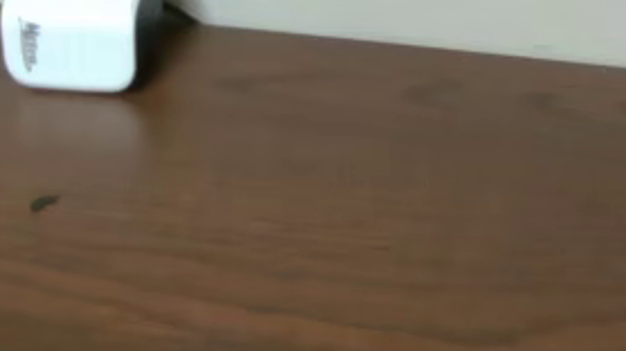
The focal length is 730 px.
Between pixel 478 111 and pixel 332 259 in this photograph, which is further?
pixel 478 111

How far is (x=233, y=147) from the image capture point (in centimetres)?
46.2

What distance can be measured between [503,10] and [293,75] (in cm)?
17.9

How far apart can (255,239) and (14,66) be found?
23.2cm

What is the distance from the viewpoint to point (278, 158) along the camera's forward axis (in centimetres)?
45.1

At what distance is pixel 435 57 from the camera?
588mm

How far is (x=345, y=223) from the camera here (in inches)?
15.67

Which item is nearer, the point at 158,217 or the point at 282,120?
the point at 158,217

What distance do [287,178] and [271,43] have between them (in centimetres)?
19.5

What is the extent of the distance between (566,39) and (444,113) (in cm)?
14.9

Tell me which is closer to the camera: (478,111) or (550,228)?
(550,228)

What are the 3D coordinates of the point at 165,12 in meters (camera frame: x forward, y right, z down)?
(0.627, -0.123, -0.138)

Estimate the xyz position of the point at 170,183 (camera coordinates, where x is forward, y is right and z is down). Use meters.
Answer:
(0.427, -0.080, 0.004)

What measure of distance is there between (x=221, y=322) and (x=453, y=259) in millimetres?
123

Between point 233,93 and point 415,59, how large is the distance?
0.155 meters

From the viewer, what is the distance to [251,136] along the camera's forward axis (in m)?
0.473

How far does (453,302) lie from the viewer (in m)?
0.349

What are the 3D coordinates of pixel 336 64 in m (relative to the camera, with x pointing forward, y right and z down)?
(0.567, 0.020, -0.087)

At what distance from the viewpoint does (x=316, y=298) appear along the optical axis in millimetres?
350

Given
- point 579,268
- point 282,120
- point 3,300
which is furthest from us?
point 282,120

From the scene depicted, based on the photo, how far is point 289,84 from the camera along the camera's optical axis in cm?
53.8

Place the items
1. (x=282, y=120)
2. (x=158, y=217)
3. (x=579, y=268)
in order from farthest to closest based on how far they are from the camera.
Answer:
1. (x=282, y=120)
2. (x=158, y=217)
3. (x=579, y=268)

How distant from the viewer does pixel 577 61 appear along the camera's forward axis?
58.9cm
